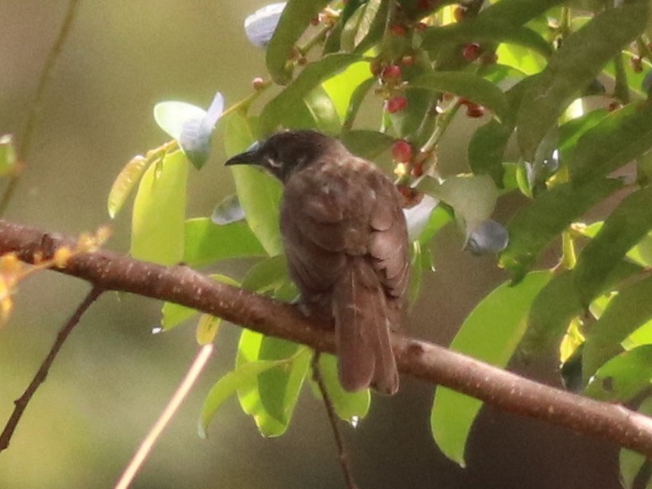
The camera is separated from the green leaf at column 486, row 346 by 101.0 cm.
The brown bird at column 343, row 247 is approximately 8.3 cm in width.
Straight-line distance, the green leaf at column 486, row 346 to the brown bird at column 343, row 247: 11.9 cm.
